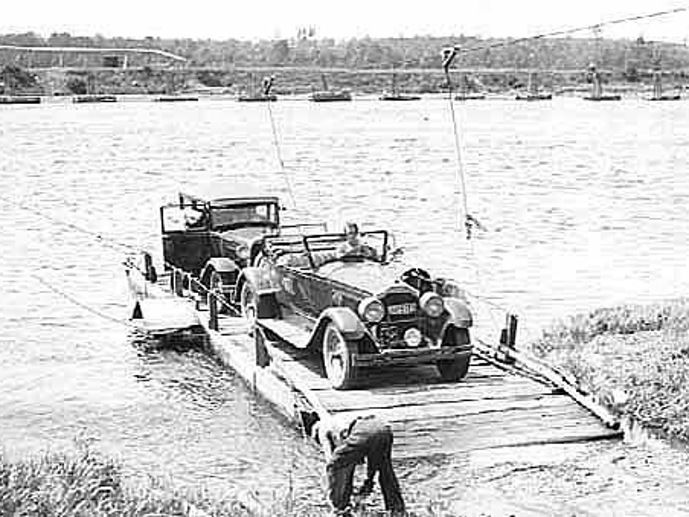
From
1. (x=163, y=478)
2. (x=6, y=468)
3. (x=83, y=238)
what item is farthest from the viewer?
(x=83, y=238)

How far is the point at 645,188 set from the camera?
46.9 meters

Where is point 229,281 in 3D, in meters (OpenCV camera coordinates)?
(-1.78, 0.35, 18.86)

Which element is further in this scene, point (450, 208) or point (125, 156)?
point (125, 156)

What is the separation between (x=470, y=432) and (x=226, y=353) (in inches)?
209

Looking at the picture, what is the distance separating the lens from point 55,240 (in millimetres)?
34878

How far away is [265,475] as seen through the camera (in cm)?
1272

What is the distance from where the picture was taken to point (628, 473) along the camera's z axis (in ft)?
37.8

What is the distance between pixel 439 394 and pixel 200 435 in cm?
306

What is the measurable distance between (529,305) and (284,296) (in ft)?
28.9

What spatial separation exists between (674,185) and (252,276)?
113 feet

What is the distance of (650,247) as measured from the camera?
31923 millimetres

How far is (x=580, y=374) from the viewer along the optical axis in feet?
47.6

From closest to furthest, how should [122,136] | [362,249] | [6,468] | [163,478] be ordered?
1. [6,468]
2. [163,478]
3. [362,249]
4. [122,136]

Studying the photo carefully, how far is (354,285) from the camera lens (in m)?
13.9

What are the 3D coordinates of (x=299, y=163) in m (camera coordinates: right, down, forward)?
(-2.05, -4.32, 55.50)

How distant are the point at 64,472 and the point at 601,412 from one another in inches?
226

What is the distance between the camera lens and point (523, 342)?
18.7m

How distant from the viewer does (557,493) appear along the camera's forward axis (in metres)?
11.1

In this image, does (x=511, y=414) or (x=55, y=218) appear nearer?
(x=511, y=414)

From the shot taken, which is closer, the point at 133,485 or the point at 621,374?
the point at 133,485

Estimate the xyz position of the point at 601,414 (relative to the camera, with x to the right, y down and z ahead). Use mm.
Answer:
(2707, 1639, 12725)

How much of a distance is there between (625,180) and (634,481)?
39.6 metres
